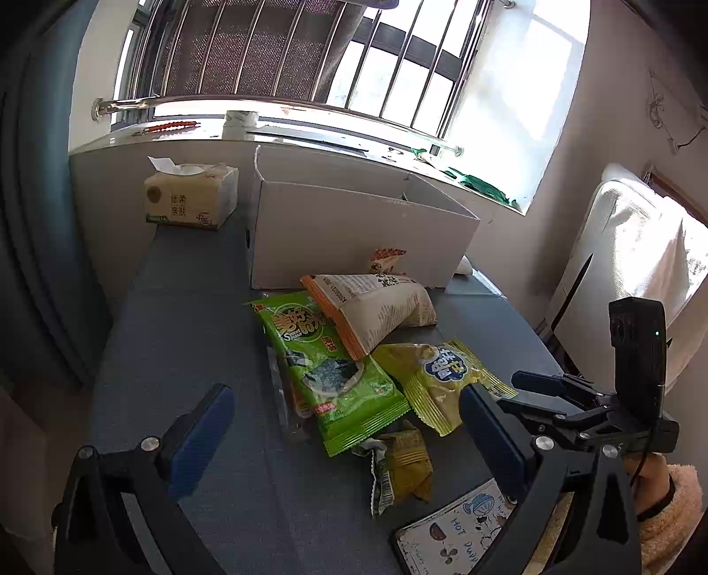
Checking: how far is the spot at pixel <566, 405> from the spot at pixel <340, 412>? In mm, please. approx. 327 millimetres
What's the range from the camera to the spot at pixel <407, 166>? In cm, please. approx. 55.4 centimetres
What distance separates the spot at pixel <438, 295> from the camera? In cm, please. approx. 37.8 centimetres
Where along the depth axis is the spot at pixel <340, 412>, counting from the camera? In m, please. approx. 0.166 metres
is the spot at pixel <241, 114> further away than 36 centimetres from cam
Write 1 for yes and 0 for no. 1
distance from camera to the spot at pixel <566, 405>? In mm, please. approx. 266 millimetres
